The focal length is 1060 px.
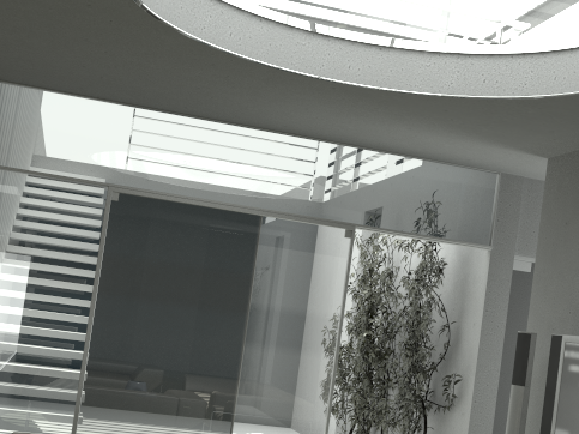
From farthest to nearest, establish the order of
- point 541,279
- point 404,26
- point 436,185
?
point 436,185
point 541,279
point 404,26

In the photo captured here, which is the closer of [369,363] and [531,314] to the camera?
[531,314]

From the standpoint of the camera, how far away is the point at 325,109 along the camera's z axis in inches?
268

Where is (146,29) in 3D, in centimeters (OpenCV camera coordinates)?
(-72, -95, 552)

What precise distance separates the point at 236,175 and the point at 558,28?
301 centimetres

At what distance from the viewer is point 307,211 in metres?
7.81

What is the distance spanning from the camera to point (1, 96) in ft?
24.4

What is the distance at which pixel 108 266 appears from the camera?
7.45 meters

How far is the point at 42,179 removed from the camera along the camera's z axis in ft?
24.4

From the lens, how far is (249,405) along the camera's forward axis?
7.57 meters

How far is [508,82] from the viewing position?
577 centimetres

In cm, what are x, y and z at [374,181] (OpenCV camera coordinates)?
(64, -26, 793)

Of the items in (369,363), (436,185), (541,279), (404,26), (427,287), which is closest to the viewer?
(404,26)

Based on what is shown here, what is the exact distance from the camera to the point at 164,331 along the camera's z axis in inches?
295

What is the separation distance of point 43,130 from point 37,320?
1.31 meters

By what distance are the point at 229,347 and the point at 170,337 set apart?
420 mm

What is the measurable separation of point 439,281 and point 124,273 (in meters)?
2.46

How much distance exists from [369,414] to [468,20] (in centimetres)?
461

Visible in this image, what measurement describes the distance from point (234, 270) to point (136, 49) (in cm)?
214

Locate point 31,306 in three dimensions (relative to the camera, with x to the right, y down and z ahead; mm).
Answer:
(-1749, 613, 7364)

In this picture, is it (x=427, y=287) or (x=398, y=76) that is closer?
(x=398, y=76)

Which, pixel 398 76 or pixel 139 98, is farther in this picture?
pixel 139 98

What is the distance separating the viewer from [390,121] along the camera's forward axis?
6883mm
